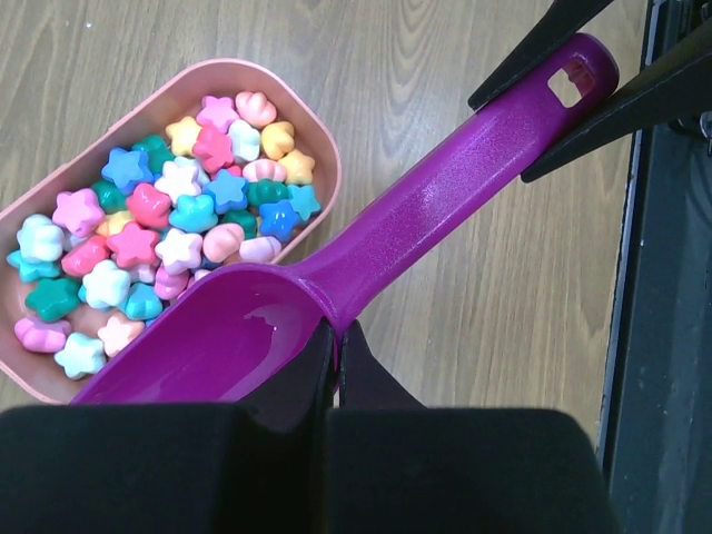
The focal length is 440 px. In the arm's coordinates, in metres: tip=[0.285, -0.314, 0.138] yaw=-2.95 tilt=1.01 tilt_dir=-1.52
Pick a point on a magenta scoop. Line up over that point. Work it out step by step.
Magenta scoop: at (248, 317)
Spot straight below the gripper: (306, 325)
Gap right in the image ~ -0.031 m
Gap up in the image ~ 0.004 m
Image right, in the arm's axes = (cos(yaw), sin(yaw)) = (cos(-2.95), sin(-2.95)) = (-0.982, -0.190)
Image up, in the arm's axes = (-sin(yaw), cos(yaw)) = (0.190, -0.982)
Move = gap right * image right + gap up * image up = -0.031 * (-0.982, -0.190) + 0.004 * (0.190, -0.982) = (0.031, 0.002) m
New position = tip + move = (0.285, -0.314) + (0.031, 0.002) = (0.316, -0.312) m
Length of the move = sqrt(0.031**2 + 0.002**2) = 0.031 m
Lined up before the move (within 0.02 m)? 0.031 >= 0.02, so no
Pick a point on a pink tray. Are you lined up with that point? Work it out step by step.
Pink tray: at (40, 377)
Spot straight below the gripper: (306, 325)
Gap right in the image ~ -0.129 m
Gap up in the image ~ -0.024 m
Image right, in the arm's axes = (cos(yaw), sin(yaw)) = (cos(-2.95), sin(-2.95)) = (-0.982, -0.190)
Image up, in the arm's axes = (-sin(yaw), cos(yaw)) = (0.190, -0.982)
Move = gap right * image right + gap up * image up = -0.129 * (-0.982, -0.190) + (-0.024) * (0.190, -0.982) = (0.122, 0.048) m
New position = tip + move = (0.285, -0.314) + (0.122, 0.048) = (0.407, -0.266) m
Length of the move = sqrt(0.122**2 + 0.048**2) = 0.131 m
Lined up (within 0.02 m)? 0.131 >= 0.02, so no
